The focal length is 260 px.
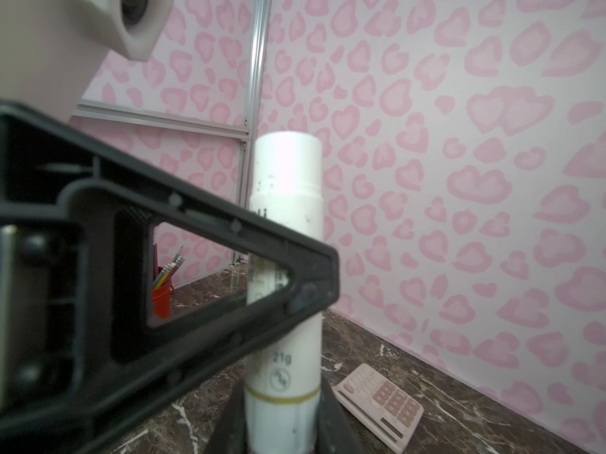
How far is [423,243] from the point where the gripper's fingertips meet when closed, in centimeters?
57.6

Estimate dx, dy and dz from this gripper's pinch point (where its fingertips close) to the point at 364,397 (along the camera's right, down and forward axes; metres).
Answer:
(0.112, 0.219, 0.348)

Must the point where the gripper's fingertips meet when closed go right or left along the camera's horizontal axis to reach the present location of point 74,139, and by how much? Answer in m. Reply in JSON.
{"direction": "left", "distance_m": 0.029}

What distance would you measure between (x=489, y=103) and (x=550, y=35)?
11.2 centimetres

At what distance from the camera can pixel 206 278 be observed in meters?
0.714

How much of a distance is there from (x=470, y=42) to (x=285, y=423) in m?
0.667

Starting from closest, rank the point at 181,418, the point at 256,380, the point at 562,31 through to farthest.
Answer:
1. the point at 256,380
2. the point at 181,418
3. the point at 562,31

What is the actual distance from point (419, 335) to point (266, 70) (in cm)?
78.3

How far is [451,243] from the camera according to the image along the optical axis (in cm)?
57.3

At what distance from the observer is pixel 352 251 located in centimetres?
68.7

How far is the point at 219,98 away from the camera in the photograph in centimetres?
68.4

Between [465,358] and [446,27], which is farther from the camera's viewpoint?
[465,358]

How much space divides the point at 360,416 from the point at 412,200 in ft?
1.361

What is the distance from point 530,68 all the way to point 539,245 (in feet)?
0.952

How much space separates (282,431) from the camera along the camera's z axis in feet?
0.235

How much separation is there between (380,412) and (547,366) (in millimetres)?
343

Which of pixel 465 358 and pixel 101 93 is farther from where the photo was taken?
pixel 465 358

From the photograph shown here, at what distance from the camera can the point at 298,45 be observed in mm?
693

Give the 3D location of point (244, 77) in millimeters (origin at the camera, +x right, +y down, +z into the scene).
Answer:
(-175, -412, 737)

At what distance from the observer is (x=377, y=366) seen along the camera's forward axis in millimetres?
548

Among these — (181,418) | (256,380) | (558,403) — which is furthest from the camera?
(558,403)

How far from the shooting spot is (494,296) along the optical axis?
1.790ft

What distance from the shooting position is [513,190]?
0.513 meters

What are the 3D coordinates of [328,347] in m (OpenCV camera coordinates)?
(0.054, 0.247, 0.566)

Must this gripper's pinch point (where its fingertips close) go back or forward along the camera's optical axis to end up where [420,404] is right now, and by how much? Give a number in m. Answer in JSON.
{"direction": "forward", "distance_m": 0.392}

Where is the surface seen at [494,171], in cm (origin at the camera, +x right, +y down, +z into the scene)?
(36.0, -9.8, 52.3)

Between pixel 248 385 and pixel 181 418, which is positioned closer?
pixel 248 385
